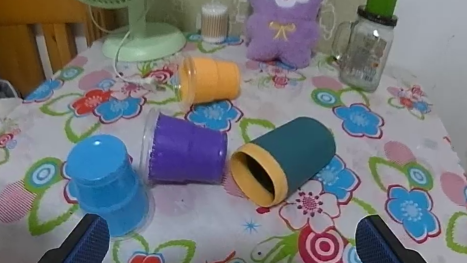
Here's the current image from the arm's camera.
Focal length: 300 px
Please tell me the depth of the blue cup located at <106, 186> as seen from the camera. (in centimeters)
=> 21.6 cm.
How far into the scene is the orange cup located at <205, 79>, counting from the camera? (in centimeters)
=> 38.3 cm.
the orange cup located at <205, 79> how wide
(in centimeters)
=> 5.9 cm.
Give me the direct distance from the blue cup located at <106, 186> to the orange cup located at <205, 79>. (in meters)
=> 0.211 m.
